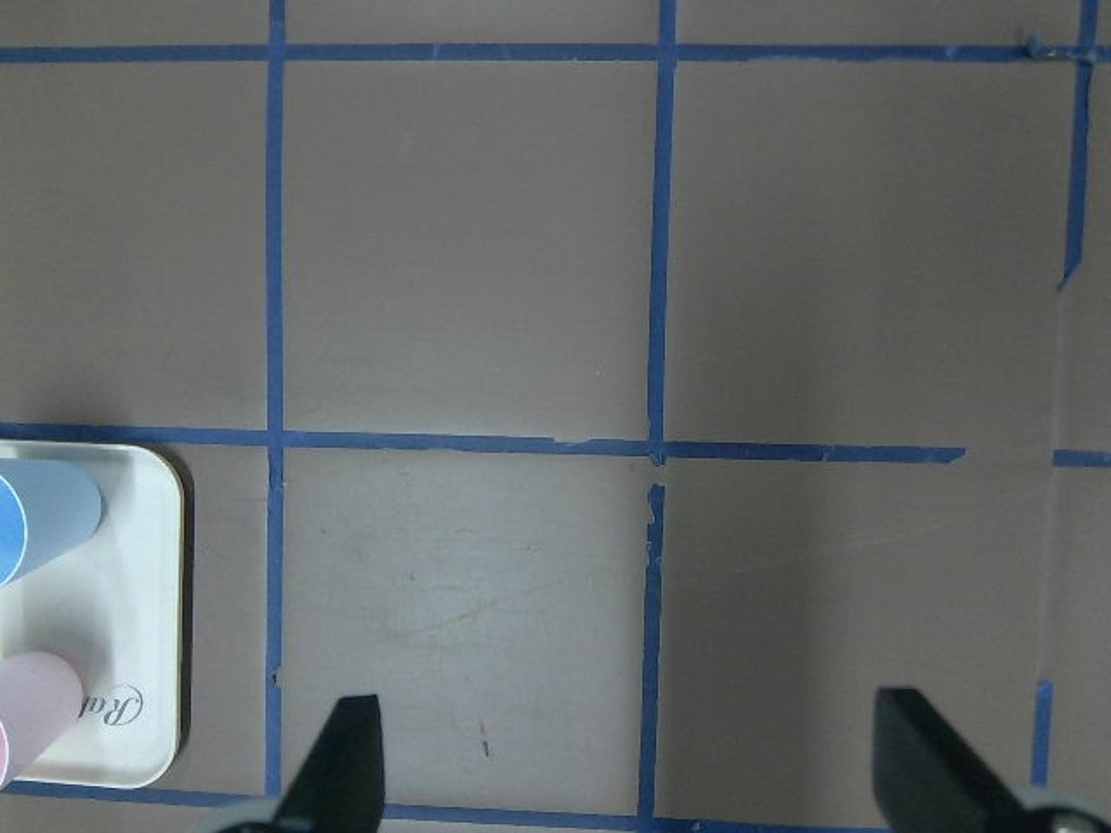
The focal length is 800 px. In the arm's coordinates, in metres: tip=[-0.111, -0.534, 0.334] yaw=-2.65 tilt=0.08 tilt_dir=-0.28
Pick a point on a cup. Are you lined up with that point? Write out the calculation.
Cup: pixel (47, 498)
Where the gripper would land: (613, 484)
Gap right in the picture ≈ -0.324 m
Gap up in the picture ≈ 0.001 m
Picture right, in the arm's axes = (cos(yaw), sin(yaw)) = (cos(-2.65), sin(-2.65)) = (-0.882, -0.472)
Picture up, in the arm's axes = (-sin(yaw), cos(yaw)) = (0.472, -0.882)
Move = gap right × picture right + gap up × picture up = -0.324 × (-0.882, -0.472) + 0.001 × (0.472, -0.882) = (0.286, 0.152) m
New position = tip + move = (-0.111, -0.534) + (0.286, 0.152) = (0.175, -0.382) m
Length of the move = √(0.286² + 0.152²) = 0.324 m
Lined up (within 0.02 m)? 0.324 ≥ 0.02, so no
